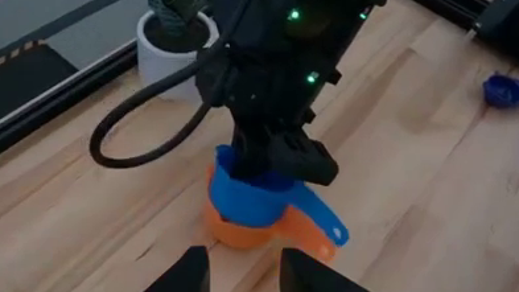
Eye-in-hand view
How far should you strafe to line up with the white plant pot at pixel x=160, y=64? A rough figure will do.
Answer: 72 mm to the left
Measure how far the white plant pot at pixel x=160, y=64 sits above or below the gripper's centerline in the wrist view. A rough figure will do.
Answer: 29 mm up
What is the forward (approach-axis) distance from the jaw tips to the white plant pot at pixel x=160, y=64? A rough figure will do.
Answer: 428 mm
